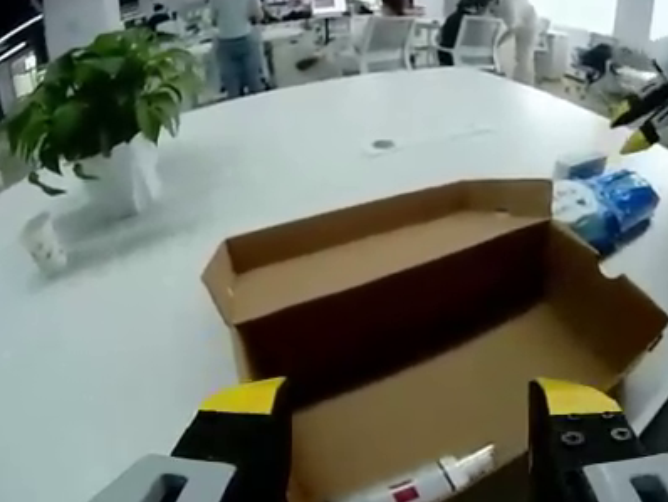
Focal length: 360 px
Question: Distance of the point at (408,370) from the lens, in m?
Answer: 0.288 metres or so.

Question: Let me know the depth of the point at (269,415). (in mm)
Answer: The depth is 96 millimetres.

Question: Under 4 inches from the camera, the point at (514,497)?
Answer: no

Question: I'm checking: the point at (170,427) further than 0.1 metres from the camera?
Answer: yes

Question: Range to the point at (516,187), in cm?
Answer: Its depth is about 33.3 centimetres.

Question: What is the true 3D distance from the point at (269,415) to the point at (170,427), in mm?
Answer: The distance is about 240 millimetres.

